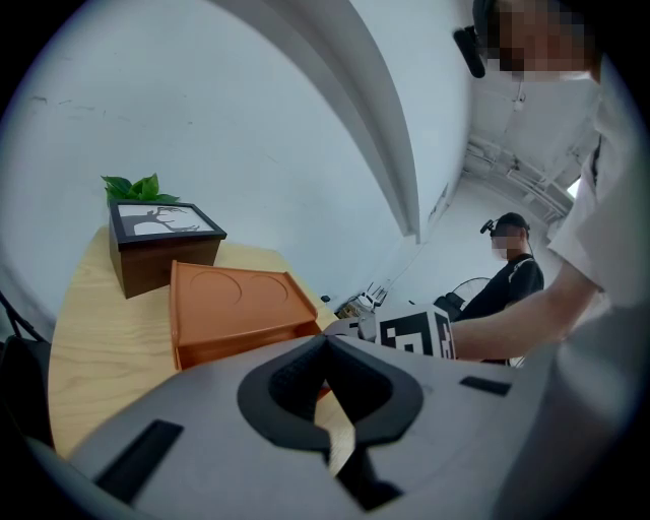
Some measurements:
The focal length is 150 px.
Prompt: Range to the container near column 235, row 310?
Response: roughly 21.1 cm

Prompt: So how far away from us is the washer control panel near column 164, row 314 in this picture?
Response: washer control panel not found

Prompt: Estimate the camera's range to the surface at column 362, row 348.
Response: roughly 8.3 cm

